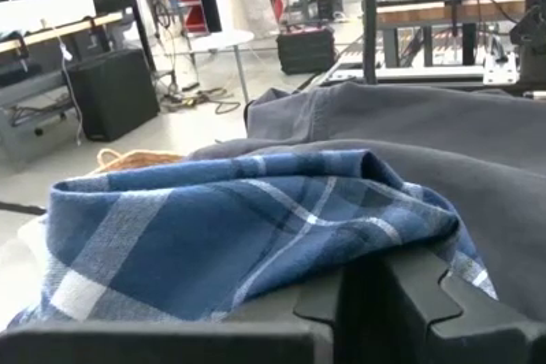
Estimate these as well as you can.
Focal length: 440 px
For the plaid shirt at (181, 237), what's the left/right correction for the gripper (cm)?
3.7 cm to the left

